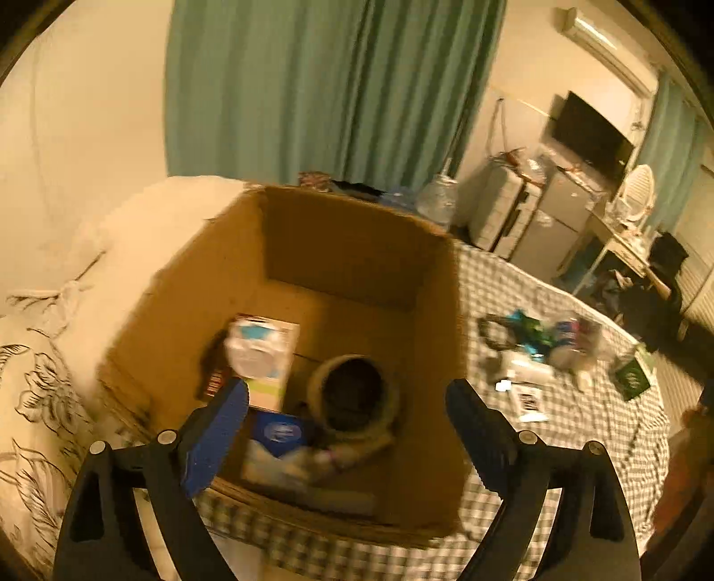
Can you see the open cardboard box? (yes/no)
yes
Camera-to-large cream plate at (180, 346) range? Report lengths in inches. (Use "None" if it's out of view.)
None
